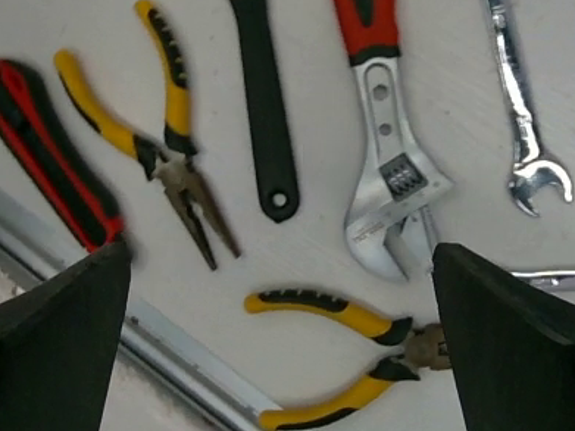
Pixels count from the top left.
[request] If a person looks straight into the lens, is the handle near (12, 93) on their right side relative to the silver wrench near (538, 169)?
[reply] yes
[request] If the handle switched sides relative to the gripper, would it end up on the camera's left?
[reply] no
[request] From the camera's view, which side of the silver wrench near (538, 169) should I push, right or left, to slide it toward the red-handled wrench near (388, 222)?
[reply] right
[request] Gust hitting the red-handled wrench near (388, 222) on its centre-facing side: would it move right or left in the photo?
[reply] right
